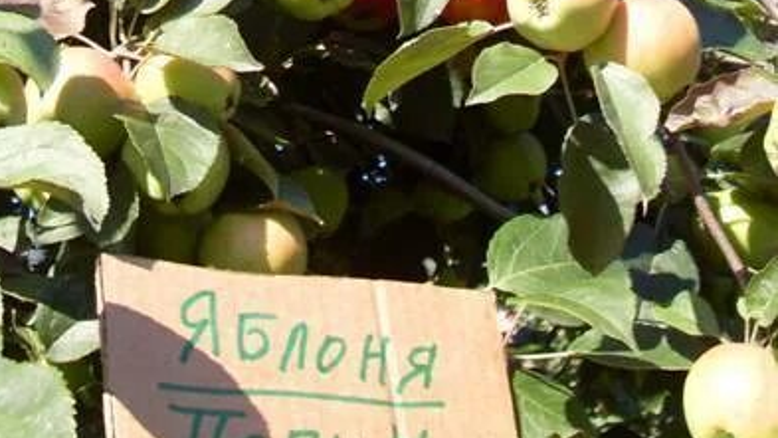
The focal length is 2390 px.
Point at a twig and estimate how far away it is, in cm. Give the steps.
Pixel: (408, 159)
Edge pixels: (293, 102), (513, 215)
Size in pixels = sqrt((513 - 293)^2 + (215 - 102)^2) = 247 px
Real size: about 15.4 cm
Depth = focal length * real size / size in pixels = 2390 * 15.4 / 247 = 149.0 cm
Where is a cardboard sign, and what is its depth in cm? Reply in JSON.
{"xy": [301, 427], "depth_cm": 120.6}
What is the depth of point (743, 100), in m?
1.31
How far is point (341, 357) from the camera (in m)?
1.24
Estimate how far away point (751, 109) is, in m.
1.31
